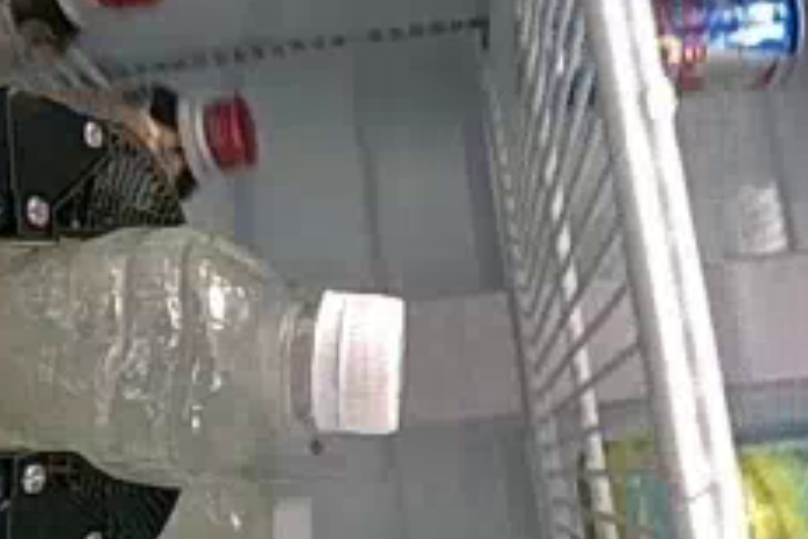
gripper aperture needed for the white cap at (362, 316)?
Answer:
0.018m.
